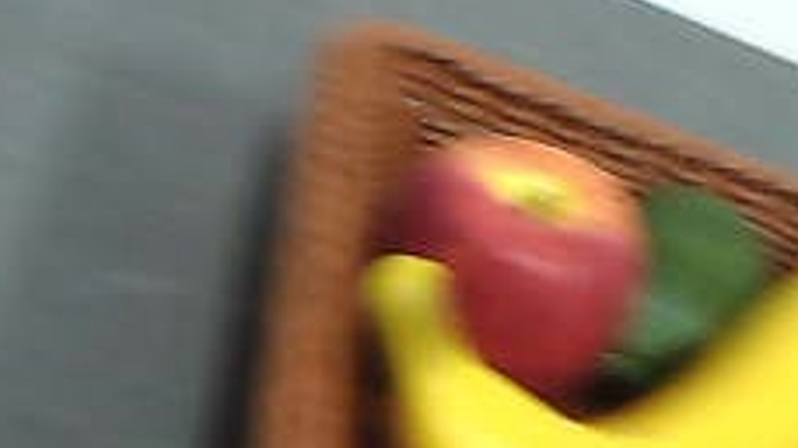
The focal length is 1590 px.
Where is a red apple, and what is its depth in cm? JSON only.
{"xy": [533, 232], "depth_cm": 38.9}
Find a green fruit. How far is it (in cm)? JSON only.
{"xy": [705, 257], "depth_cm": 44.9}
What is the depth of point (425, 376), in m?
0.348
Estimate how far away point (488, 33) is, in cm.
66.4
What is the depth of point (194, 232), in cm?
46.2
